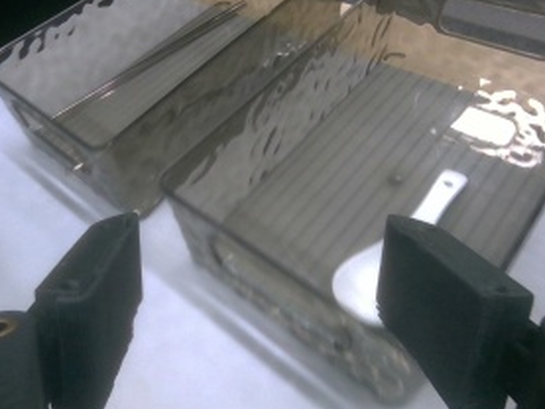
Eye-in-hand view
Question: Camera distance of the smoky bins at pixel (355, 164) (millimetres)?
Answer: 314 millimetres from the camera.

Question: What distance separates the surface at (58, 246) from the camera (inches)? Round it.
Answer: Estimated at 11 inches.

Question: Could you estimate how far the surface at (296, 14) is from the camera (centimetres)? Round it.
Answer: Its depth is about 33 centimetres.

